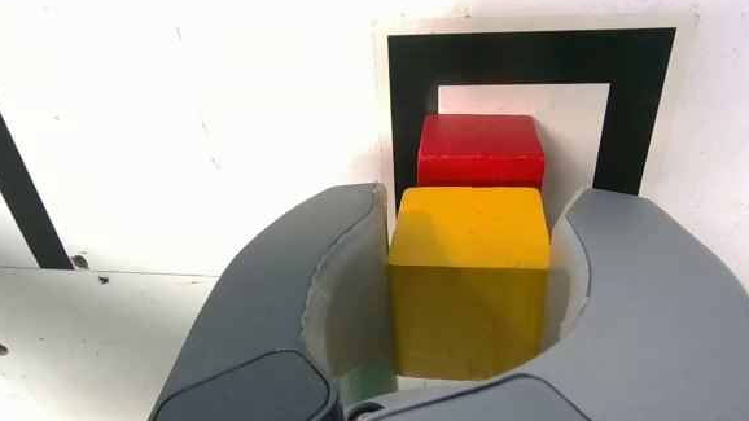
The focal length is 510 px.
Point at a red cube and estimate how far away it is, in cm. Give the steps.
Pixel: (468, 150)
Opposite edges: (420, 149), (542, 152)
Size in pixels = sqrt((542 - 420)**2 + (152 - 149)**2) = 122 px
True size ~ 3.9 cm
Distance = focal length * true size / size in pixels = 510 * 3.9 / 122 = 16.3 cm
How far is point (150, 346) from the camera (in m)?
0.284
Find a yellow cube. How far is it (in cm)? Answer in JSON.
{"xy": [494, 305], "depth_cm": 12.1}
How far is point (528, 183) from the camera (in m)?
0.162
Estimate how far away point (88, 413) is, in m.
0.327
